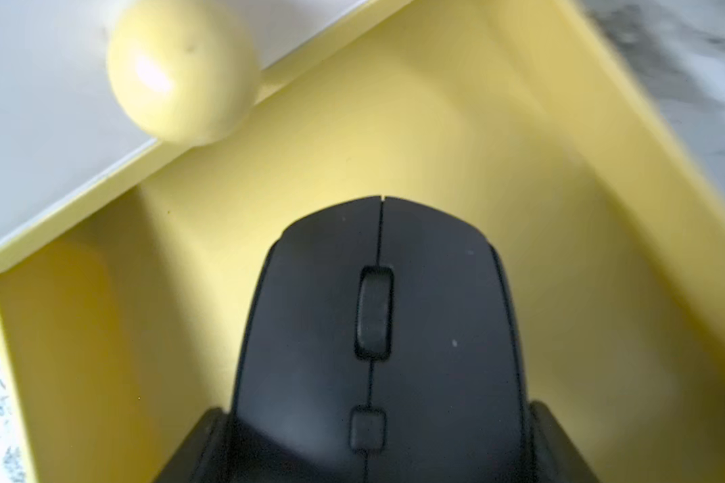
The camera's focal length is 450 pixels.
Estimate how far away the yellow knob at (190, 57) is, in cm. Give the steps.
Physical span ≈ 2.4 cm
Edges: (135, 122), (230, 11)
Span in the image = sqrt((230 - 135)^2 + (122 - 11)^2) = 146 px
Depth = focal length * physical span / span in the image = 450 * 2.4 / 146 = 7.4 cm
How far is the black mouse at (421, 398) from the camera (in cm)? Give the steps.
Physical span ≈ 5.2 cm
Edges: (233, 398), (525, 398)
Span in the image = 525 - 233 = 292 px
Depth = focal length * physical span / span in the image = 450 * 5.2 / 292 = 8.0 cm
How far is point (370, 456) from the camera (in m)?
0.076
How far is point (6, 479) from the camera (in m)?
0.186
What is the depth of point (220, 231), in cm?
19.1
